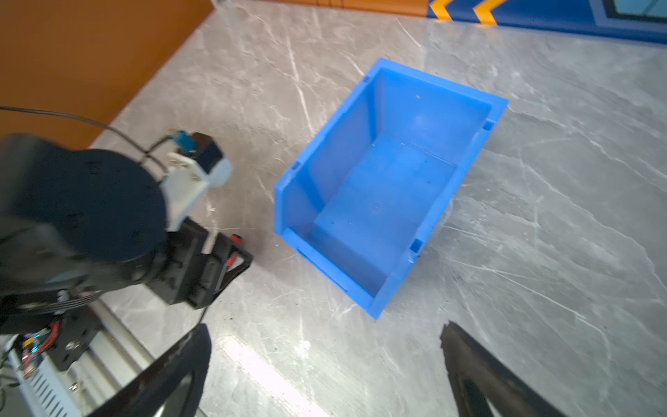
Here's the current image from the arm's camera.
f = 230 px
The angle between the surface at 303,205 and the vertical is 1 deg.
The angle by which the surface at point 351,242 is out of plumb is 90 deg.
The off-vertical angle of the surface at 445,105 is 4 deg.
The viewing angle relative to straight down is 25 deg.
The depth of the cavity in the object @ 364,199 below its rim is 11 cm.
